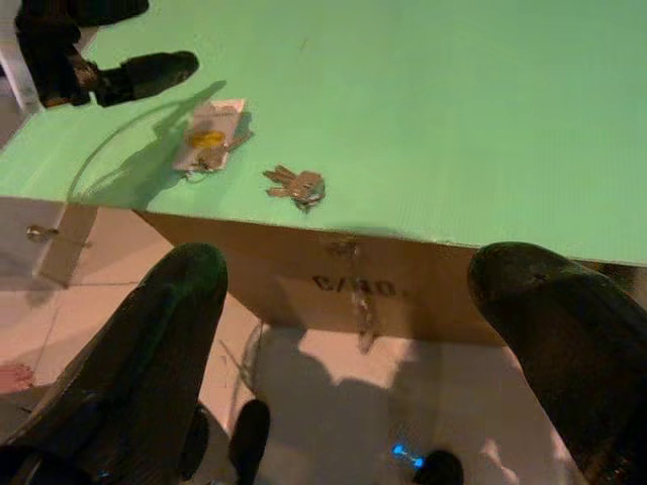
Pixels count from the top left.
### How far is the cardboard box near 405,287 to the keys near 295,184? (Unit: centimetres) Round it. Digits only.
23

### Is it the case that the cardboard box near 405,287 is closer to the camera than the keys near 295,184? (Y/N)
N

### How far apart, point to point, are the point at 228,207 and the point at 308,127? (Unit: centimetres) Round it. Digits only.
9

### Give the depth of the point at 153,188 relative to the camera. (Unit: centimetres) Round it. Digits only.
34

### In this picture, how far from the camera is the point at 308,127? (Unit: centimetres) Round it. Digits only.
32

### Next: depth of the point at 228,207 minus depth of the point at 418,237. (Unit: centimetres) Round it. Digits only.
5

